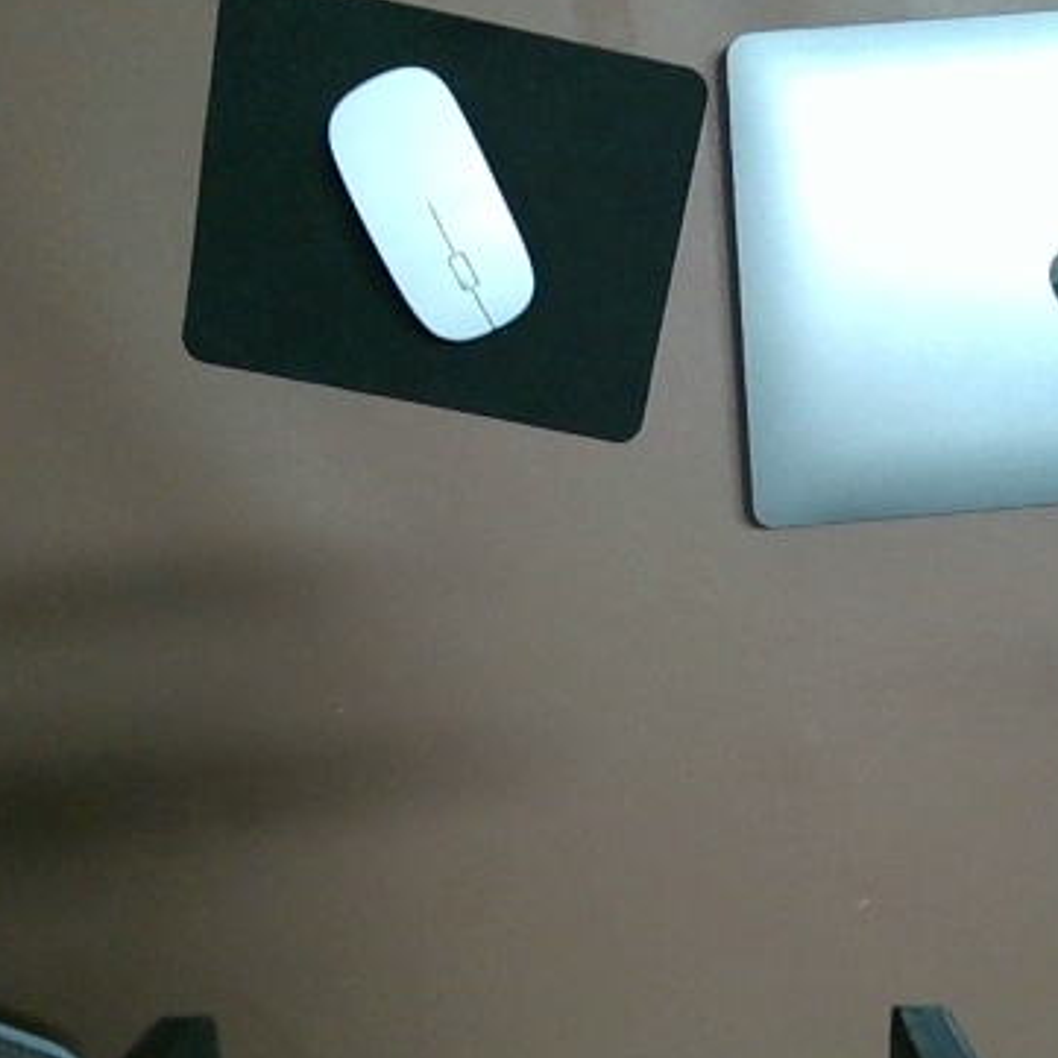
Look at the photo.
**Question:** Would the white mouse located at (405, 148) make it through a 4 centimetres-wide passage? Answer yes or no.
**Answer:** No

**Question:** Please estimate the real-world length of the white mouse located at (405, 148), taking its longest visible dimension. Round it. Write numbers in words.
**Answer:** Eleven centimetres

